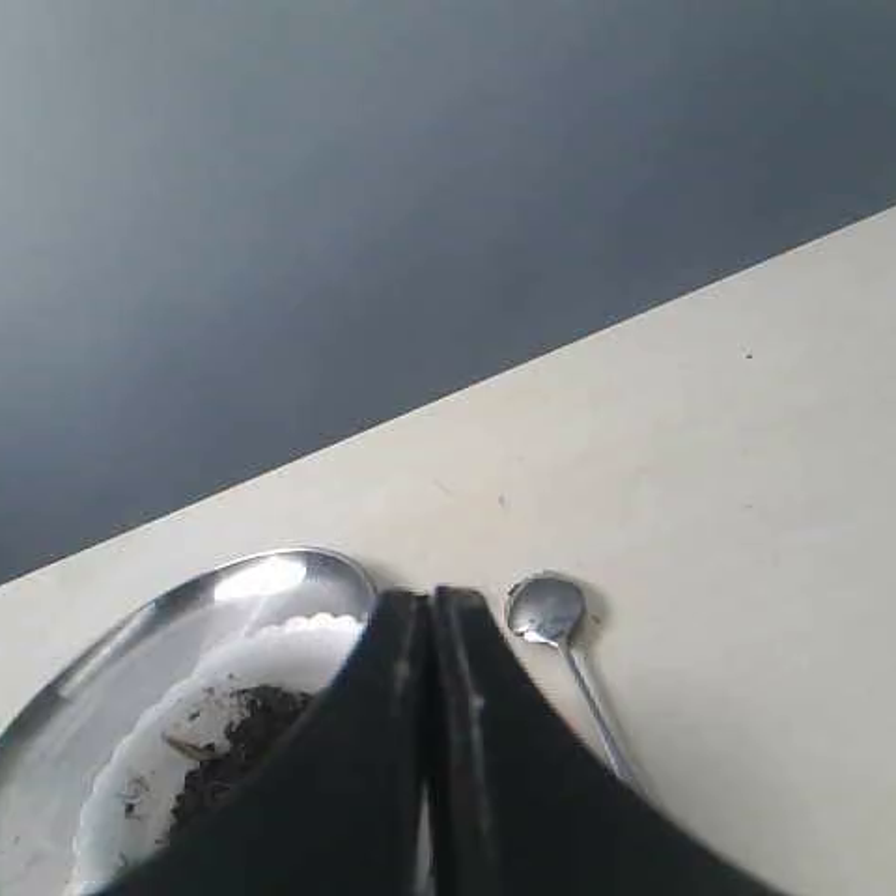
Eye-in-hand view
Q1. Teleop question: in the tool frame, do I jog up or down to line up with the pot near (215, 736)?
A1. down

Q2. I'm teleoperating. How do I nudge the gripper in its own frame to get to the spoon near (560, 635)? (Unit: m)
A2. right by 0.06 metres / down by 0.17 metres / forward by 0.26 metres

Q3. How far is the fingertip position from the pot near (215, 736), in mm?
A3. 288 millimetres

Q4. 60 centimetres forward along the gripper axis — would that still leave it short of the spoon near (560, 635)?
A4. nope

